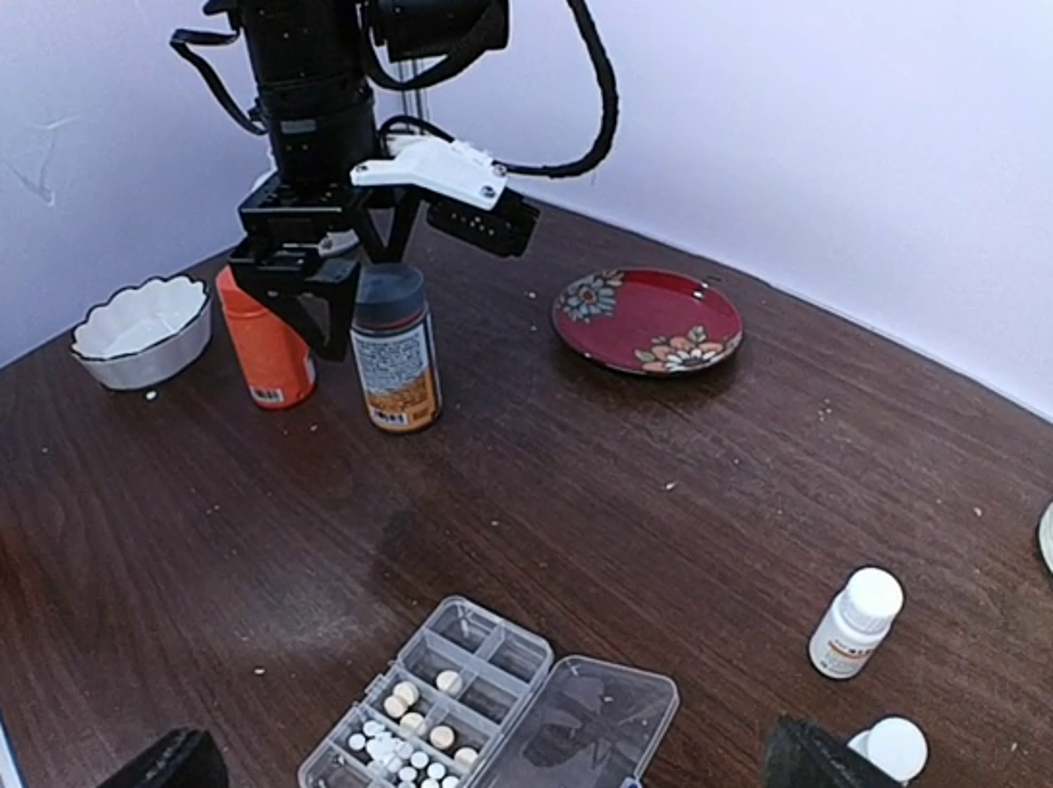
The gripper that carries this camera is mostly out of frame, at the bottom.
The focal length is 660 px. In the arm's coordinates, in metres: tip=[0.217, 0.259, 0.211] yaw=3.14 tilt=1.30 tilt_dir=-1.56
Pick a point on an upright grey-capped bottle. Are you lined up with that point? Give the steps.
Upright grey-capped bottle: pixel (395, 356)
Spot straight below the gripper: below the image
Offset right in the image ≈ -0.064 m
Offset up in the image ≈ 0.308 m
Image right, in the arm's axes = (cos(yaw), sin(yaw)) = (cos(3.14), sin(3.14)) = (-1.000, 0.002)
Image up, in the arm's axes = (-sin(yaw), cos(yaw)) = (-0.002, -1.000)
Move = offset right · image right + offset up · image up = -0.064 · (-1.000, 0.002) + 0.308 · (-0.002, -1.000) = (0.063, -0.308) m
Target = tip + move = (0.217, 0.259) + (0.063, -0.308) = (0.280, -0.049) m
Distance to move = √(0.063² + (-0.308)²) = 0.314 m
Lined up (within 0.02 m)? 0.314 ≥ 0.02, so no
